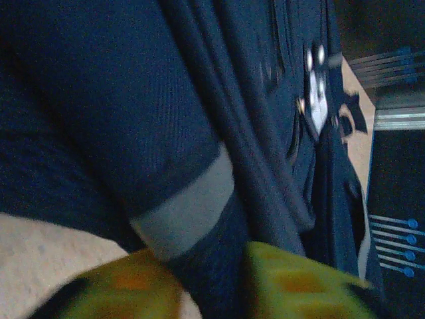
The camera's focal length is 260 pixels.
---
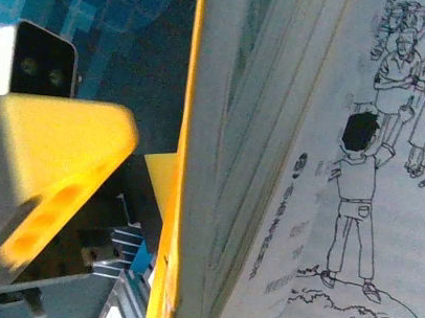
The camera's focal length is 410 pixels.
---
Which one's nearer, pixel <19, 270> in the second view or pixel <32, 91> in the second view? pixel <19, 270> in the second view
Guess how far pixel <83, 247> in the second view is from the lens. approximately 200 mm
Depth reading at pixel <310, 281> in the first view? approximately 68 mm
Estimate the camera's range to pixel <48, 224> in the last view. approximately 127 mm
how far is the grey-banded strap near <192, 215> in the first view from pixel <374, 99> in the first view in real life approximately 691 mm
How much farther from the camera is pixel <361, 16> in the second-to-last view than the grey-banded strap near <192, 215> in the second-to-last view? approximately 293 mm
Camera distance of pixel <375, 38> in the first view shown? approximately 400 mm
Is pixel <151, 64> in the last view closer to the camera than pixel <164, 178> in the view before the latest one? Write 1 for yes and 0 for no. 0
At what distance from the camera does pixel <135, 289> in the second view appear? approximately 684 mm
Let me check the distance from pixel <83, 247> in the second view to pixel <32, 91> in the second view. approximately 84 mm
